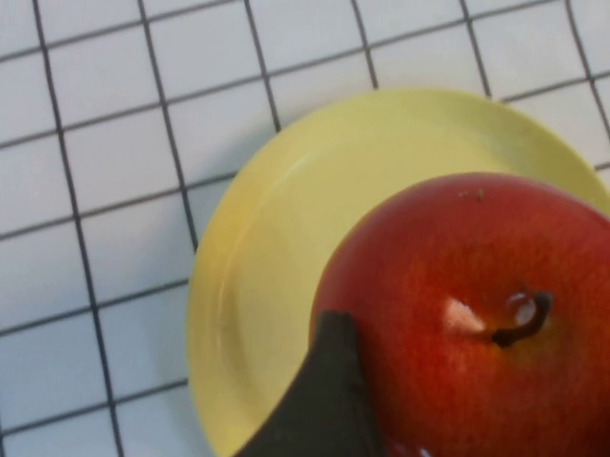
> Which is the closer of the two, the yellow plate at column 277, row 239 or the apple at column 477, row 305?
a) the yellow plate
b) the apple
b
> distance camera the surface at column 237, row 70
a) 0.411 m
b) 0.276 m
b
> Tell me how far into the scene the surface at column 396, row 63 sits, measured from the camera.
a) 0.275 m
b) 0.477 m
a
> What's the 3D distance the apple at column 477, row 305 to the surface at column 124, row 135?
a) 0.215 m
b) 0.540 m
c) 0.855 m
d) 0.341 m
a
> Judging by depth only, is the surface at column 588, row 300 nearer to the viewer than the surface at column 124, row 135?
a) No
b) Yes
b
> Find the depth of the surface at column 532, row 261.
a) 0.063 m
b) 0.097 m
b
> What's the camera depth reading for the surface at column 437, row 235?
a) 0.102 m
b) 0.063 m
a
